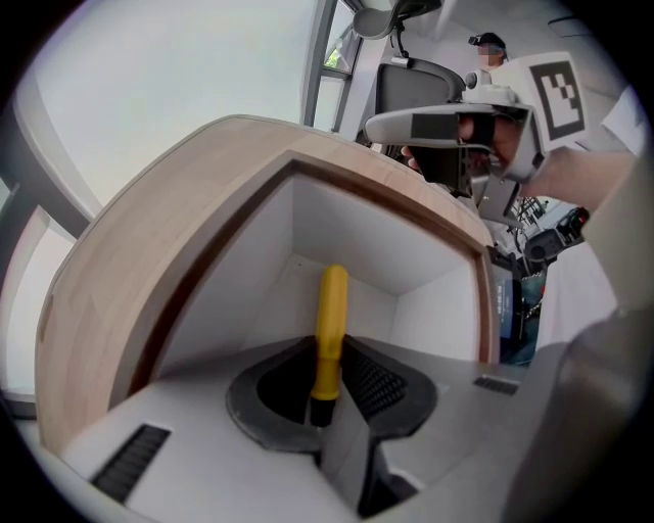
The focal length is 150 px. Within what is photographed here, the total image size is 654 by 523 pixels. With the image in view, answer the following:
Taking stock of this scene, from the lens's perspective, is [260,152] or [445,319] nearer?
[445,319]

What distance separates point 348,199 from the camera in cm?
7.6

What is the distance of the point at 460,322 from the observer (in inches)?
2.45

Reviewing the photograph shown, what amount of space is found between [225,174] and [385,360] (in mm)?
279

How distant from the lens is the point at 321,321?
103 millimetres

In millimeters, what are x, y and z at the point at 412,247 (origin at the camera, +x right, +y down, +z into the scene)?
(51, -8, 86)

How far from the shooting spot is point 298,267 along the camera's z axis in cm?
13.5

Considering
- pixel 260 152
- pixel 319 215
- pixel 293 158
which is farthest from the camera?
pixel 260 152

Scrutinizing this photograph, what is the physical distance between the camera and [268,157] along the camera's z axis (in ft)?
0.713

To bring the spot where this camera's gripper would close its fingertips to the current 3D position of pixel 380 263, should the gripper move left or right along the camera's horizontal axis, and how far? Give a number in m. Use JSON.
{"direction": "right", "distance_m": 0.031}

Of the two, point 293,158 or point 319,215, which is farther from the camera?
point 319,215

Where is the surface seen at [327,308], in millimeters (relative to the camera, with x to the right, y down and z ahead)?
(0, 33, 103)

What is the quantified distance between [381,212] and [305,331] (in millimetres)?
99

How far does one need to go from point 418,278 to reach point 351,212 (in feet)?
0.229

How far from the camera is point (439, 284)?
8.9 cm

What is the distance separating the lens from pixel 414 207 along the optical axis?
2.75 inches

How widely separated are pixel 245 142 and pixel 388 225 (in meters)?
0.323

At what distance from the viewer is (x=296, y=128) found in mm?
296

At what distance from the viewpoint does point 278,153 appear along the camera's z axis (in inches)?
8.95

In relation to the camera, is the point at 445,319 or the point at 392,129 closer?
the point at 445,319

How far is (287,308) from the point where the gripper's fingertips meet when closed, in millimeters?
43

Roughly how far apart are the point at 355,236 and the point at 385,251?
23mm

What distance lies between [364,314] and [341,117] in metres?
2.533

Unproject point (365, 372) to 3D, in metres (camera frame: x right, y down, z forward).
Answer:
(0.021, 0.062, 0.074)

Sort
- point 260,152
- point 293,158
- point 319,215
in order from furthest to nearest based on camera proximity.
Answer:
point 260,152 → point 319,215 → point 293,158

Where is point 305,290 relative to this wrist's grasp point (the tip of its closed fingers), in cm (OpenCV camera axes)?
(-2.6, -2.8, 1.7)

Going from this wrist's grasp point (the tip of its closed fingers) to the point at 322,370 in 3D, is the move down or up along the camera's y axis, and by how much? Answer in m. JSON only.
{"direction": "down", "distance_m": 0.024}
